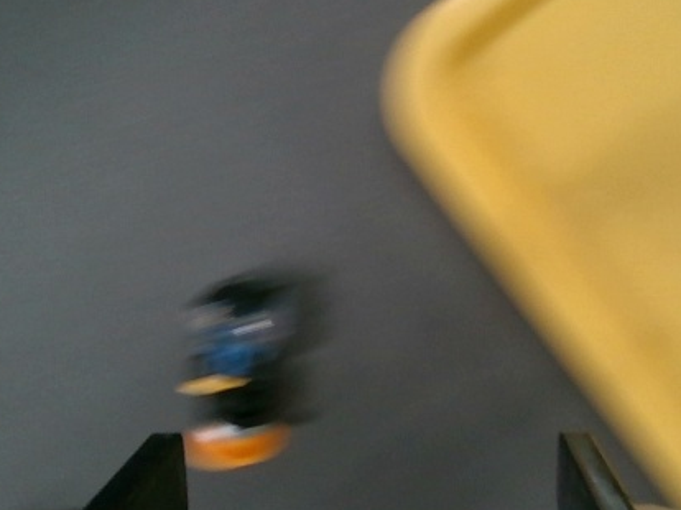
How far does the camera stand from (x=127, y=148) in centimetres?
29.6

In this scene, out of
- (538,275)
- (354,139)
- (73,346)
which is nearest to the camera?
(538,275)

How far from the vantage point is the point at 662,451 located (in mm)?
267

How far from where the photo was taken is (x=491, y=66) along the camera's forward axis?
258 millimetres

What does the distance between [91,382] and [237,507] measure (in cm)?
9.9

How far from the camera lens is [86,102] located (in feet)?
0.96

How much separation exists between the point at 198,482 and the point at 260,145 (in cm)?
18.0

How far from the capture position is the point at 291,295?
0.30 metres

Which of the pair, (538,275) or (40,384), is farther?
(40,384)

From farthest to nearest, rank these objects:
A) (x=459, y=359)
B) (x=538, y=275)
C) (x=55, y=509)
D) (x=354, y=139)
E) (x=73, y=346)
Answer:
(x=55, y=509) → (x=73, y=346) → (x=459, y=359) → (x=354, y=139) → (x=538, y=275)

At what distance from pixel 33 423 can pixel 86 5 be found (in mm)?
210

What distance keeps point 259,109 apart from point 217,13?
4.3 cm

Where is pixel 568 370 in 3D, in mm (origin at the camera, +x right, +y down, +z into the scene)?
(108, 55, 295)

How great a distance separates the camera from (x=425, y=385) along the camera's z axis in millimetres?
308

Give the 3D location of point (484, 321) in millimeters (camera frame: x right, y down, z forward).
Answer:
(67, 31, 294)

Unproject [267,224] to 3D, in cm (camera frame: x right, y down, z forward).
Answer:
(-3.3, -1.4, 29.6)

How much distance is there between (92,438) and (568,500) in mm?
275

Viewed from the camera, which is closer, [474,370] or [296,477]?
[474,370]

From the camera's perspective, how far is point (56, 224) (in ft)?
1.02

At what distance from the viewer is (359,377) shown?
31.2 cm

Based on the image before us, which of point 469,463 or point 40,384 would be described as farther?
point 40,384

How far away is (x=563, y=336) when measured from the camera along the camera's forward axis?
10.21 inches

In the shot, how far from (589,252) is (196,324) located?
18.7 cm
